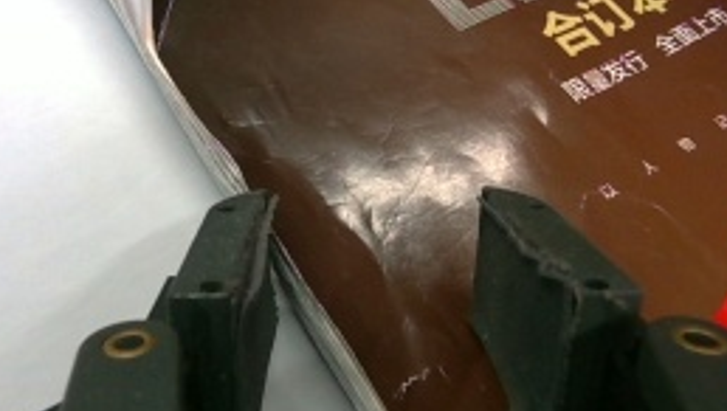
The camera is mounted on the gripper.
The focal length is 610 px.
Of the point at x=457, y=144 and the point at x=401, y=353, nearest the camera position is the point at x=401, y=353.
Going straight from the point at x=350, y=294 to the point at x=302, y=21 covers 0.07m.
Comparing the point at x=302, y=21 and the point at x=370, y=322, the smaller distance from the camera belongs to the point at x=370, y=322.
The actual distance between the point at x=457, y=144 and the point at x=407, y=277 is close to 0.03m.
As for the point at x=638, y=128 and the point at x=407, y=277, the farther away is the point at x=638, y=128.
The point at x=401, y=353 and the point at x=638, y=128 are 0.08m apart.
